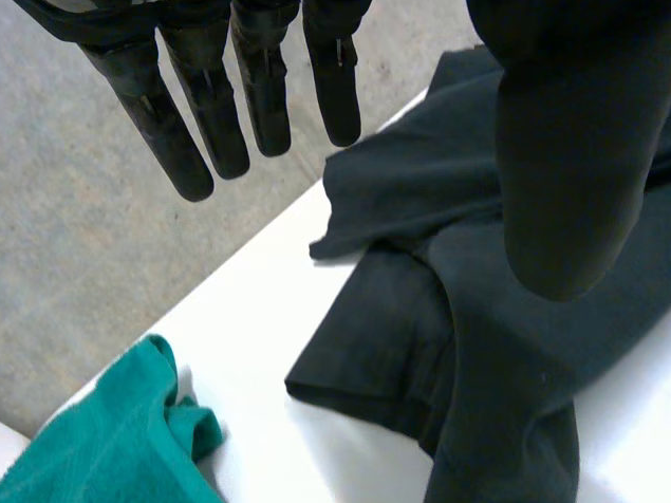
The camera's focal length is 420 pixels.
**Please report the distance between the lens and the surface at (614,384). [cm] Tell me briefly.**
That's 20.5 cm.

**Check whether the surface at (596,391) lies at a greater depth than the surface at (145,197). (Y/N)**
N

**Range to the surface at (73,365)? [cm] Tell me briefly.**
That's 58.0 cm.

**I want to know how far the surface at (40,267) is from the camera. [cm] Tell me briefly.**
I'd estimate 53.2 cm.

